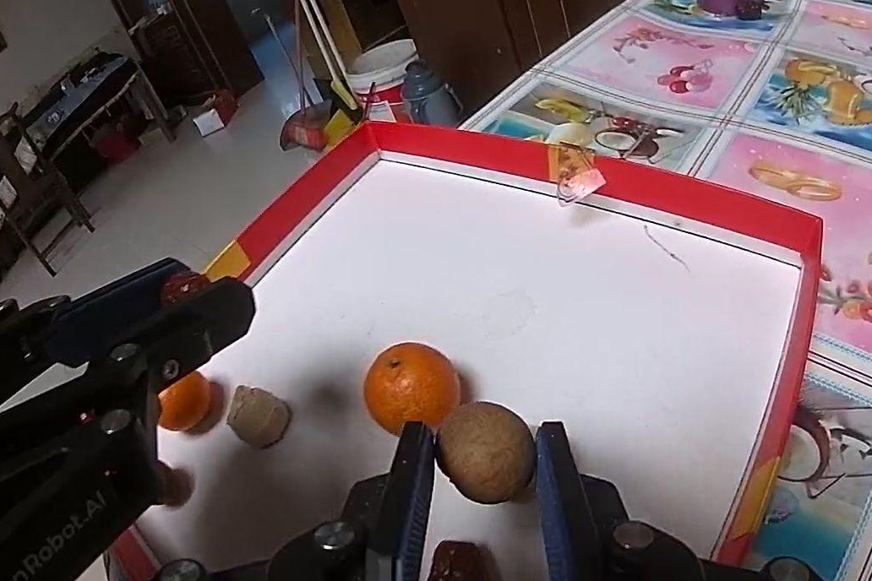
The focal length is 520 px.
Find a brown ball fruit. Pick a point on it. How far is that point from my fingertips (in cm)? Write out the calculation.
Where the fingertips would meet: at (487, 444), depth ≈ 12.9 cm
Brown ball fruit: at (487, 451), depth ≈ 11.1 cm
Ahead = object depth - fingertip depth = 11.1 - 12.9 = -1.8 cm
Right of the fingertips ≈ 0.0 cm
Down from the fingertips ≈ -0.3 cm
Total distance = √(ahead² + right² + down²) = √((-1.8)² + 0.0² + (-0.3)²) = 1.8 cm
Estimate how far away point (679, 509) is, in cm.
14.7
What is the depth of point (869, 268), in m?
0.188
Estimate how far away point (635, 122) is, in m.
0.303
